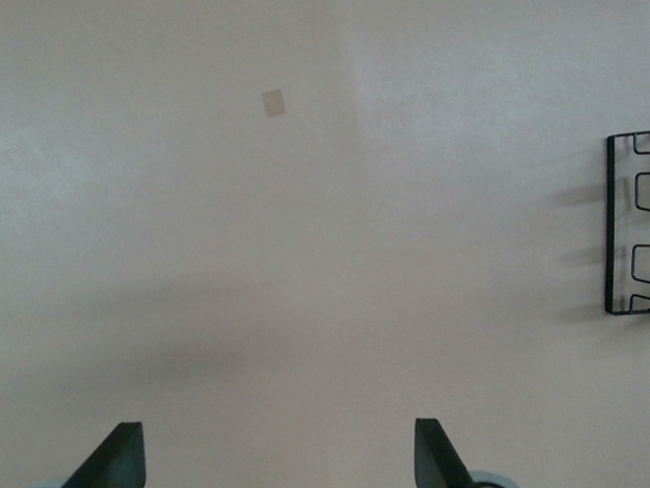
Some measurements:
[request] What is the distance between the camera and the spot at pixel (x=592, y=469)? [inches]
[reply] 24.7
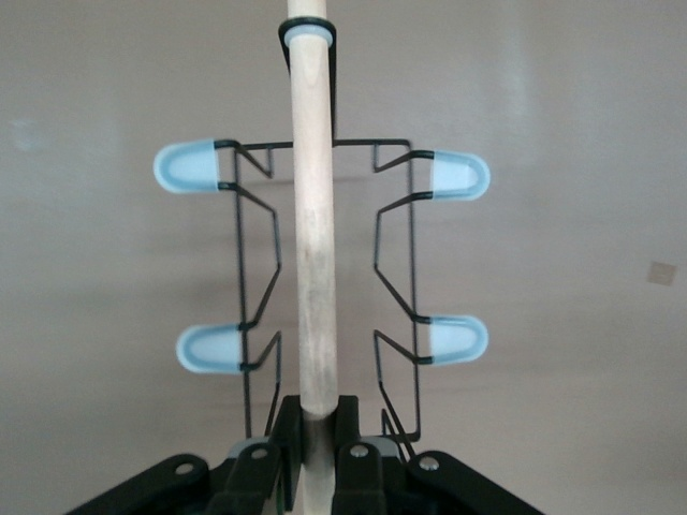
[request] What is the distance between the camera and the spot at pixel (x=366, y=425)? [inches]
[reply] 18.7
